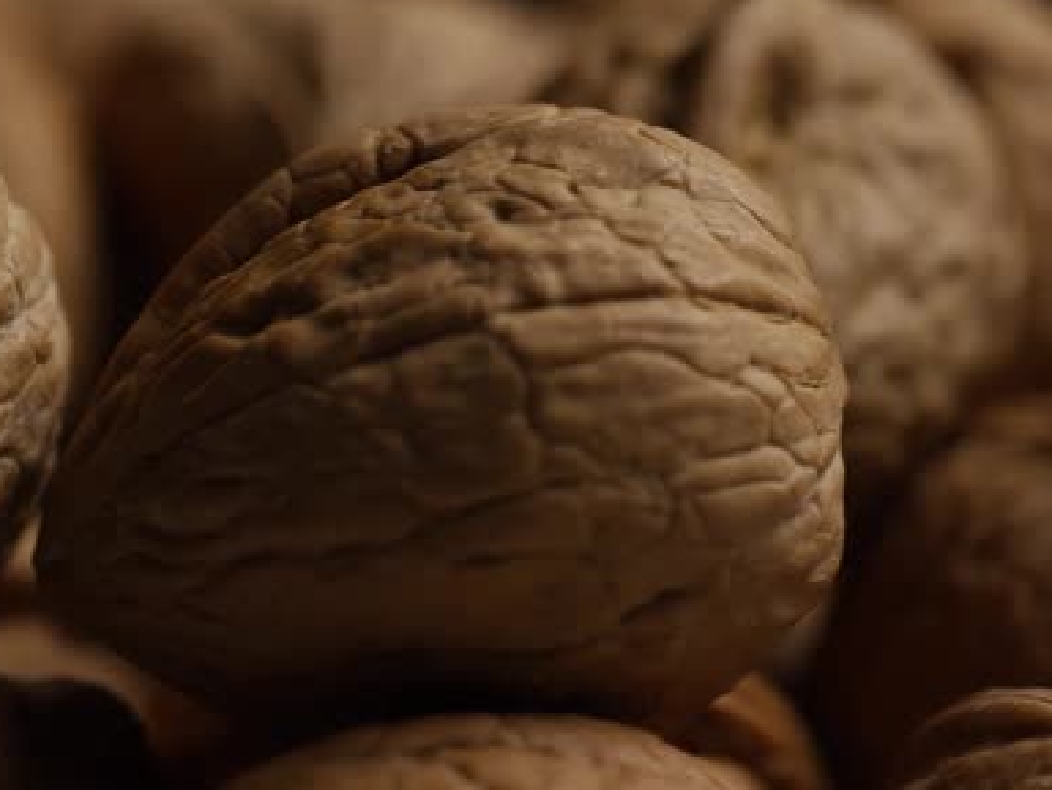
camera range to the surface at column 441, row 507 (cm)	13.0
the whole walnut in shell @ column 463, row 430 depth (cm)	13.0
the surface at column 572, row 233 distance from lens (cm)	13.3
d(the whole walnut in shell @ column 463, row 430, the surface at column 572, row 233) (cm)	1.2
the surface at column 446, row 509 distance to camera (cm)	13.1
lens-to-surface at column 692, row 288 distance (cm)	13.2
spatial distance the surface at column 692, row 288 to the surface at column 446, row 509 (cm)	1.6
